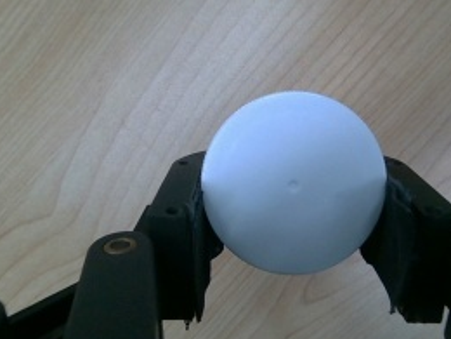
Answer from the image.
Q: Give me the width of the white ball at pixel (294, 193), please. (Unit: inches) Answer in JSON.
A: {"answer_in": 1.7}
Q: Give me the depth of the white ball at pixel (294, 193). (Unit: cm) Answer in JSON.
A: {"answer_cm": 8.7}
